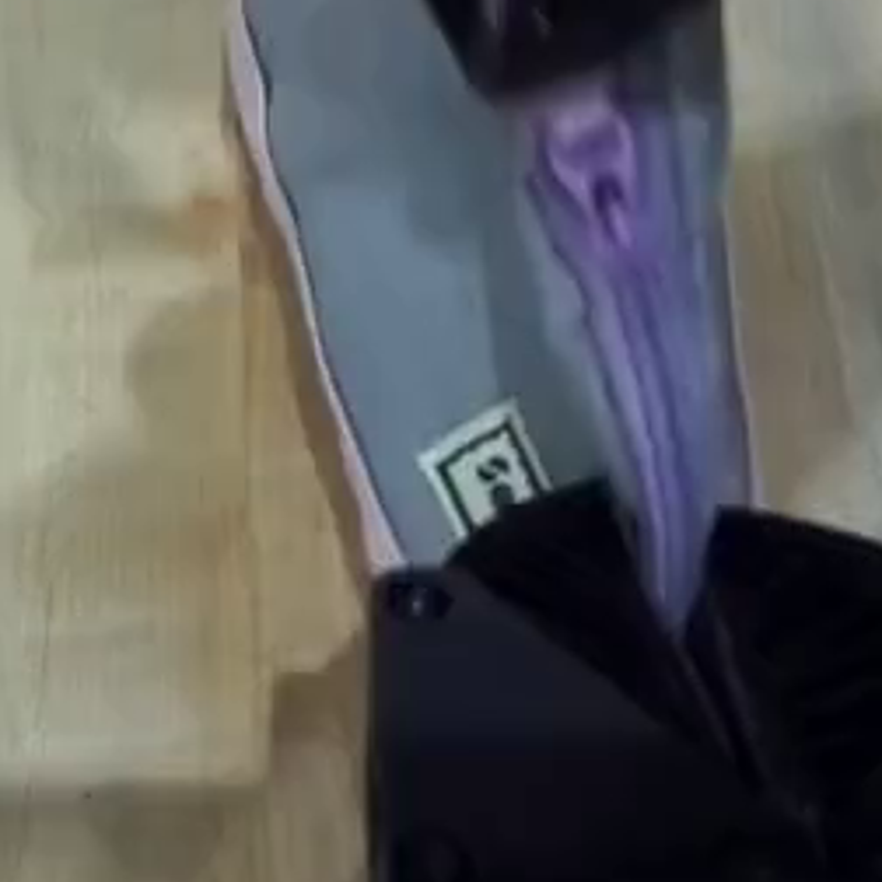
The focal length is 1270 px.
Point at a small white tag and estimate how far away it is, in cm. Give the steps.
Location: (484, 470)
Edge pixels: (439, 492), (530, 446)
Size in the image = sqrt((530 - 439)**2 + (492 - 446)**2) = 102 px
Real size ~ 1.7 cm
Distance = focal length * real size / size in the image = 1270 * 1.7 / 102 = 21.2 cm
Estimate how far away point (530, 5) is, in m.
0.196
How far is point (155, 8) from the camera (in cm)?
30.8
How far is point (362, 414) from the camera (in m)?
0.220
